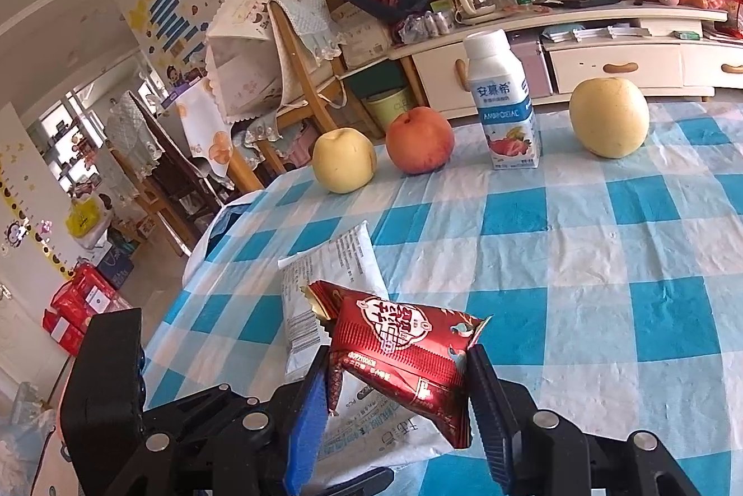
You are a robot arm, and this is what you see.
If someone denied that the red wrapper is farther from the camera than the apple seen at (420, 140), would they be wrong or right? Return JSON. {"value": "right"}
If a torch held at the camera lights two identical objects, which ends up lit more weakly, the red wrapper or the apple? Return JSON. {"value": "the apple"}
